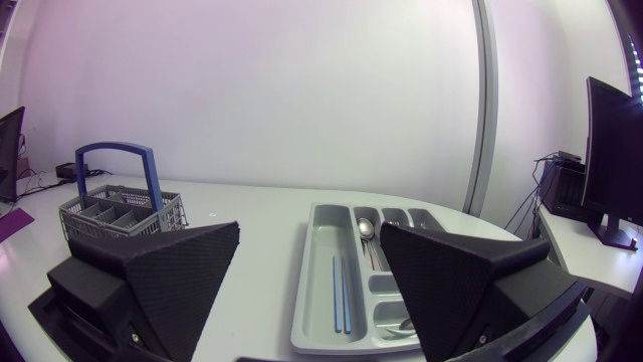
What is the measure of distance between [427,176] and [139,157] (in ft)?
3.947

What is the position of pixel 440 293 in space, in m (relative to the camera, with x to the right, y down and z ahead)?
(0.045, 0.043, 0.062)

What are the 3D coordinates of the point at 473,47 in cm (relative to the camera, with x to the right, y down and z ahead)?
(70.4, -53.1, 70.5)

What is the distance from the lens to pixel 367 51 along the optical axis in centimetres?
71.8

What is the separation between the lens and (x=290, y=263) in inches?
14.85

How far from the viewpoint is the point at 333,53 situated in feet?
2.357

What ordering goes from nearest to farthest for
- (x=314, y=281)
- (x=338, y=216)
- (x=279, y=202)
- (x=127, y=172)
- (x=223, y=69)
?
1. (x=314, y=281)
2. (x=338, y=216)
3. (x=279, y=202)
4. (x=223, y=69)
5. (x=127, y=172)

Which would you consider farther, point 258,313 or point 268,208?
point 268,208

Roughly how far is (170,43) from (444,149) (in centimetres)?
117.4

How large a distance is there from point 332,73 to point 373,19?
0.275 metres

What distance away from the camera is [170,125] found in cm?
75.3

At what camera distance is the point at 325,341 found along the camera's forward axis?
0.215 meters

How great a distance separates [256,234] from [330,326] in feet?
0.905

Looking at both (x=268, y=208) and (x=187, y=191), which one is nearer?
(x=268, y=208)

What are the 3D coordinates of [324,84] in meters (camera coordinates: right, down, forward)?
(0.040, -0.288, 0.744)

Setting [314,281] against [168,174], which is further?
[168,174]

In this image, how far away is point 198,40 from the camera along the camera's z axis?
0.681 m

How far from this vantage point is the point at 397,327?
230 millimetres

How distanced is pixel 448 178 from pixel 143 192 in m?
1.009

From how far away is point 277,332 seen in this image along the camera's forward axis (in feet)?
0.746

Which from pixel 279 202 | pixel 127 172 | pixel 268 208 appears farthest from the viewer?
pixel 127 172

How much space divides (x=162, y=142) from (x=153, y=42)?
1.415 feet

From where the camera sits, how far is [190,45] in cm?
68.4
